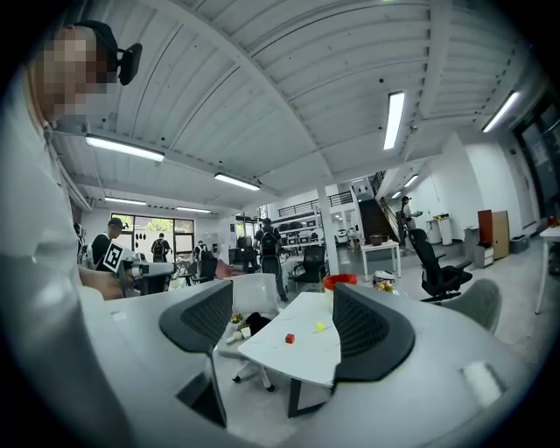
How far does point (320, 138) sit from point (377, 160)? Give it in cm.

202.6 cm

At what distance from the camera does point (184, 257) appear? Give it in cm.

478.4 cm

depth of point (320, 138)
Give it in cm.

216.7 cm

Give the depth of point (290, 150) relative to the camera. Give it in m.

2.435 m

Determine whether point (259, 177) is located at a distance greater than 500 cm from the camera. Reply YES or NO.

NO

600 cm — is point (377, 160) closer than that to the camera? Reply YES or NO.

YES

